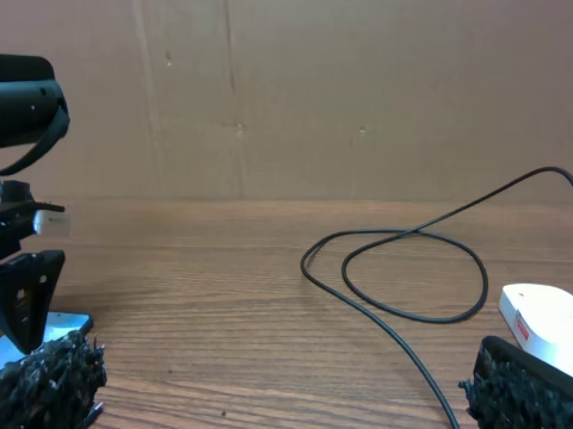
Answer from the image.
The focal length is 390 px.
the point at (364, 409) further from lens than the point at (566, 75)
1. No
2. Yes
1.
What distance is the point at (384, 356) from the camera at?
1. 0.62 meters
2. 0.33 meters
2.
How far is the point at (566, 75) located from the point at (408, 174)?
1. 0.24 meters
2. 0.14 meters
1.
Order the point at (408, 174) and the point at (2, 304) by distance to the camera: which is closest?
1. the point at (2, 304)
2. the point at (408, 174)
1.
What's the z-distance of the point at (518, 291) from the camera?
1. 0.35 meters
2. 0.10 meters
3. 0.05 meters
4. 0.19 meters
1.
